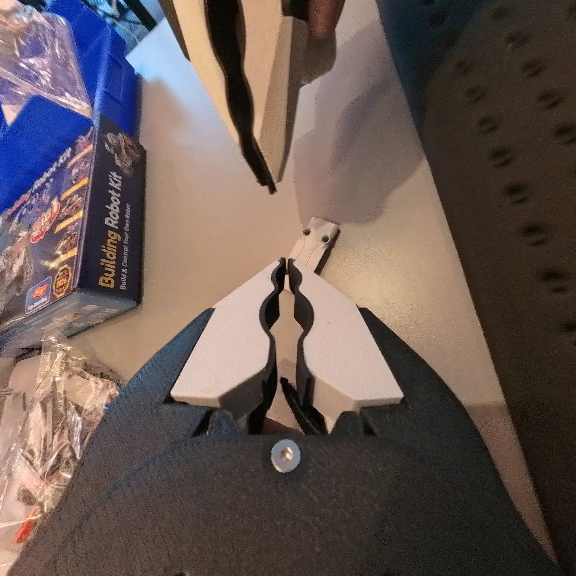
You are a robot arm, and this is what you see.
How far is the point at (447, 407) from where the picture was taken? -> Around 62 mm.
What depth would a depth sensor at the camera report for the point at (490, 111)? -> It's about 126 mm away.
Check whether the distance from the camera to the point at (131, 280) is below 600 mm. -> Yes
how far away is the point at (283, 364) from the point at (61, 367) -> Best guess: 260 mm.
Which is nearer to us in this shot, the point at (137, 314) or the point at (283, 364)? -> The point at (283, 364) is closer.
